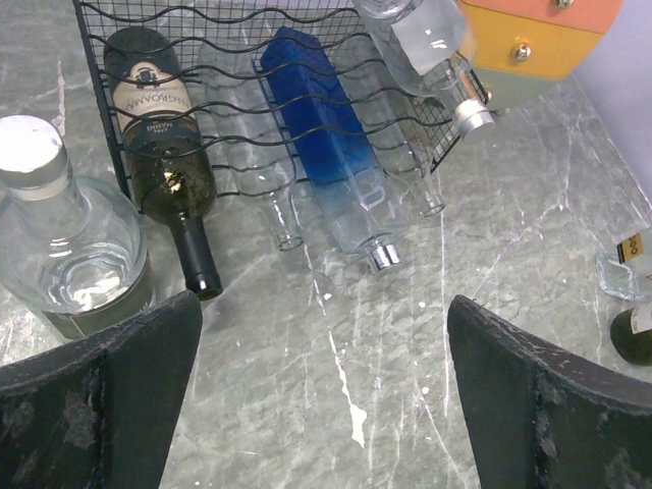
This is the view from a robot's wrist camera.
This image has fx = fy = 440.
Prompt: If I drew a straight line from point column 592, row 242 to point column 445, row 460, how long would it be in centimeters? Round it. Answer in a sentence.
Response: It comes to 39 centimetres.

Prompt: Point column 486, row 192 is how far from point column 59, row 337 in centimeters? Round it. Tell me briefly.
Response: approx 53 centimetres

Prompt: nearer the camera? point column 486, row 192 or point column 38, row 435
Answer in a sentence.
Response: That would be point column 38, row 435.

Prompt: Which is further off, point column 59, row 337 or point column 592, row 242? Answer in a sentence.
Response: Point column 592, row 242 is deeper.

